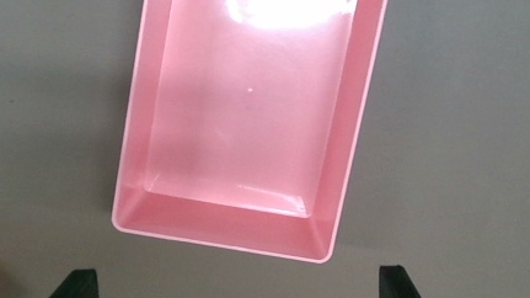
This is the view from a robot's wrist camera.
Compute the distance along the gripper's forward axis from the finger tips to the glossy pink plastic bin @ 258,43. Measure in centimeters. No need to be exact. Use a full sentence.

In the pointing direction, the distance still to close between the jaws and the glossy pink plastic bin @ 258,43 is 43 centimeters.

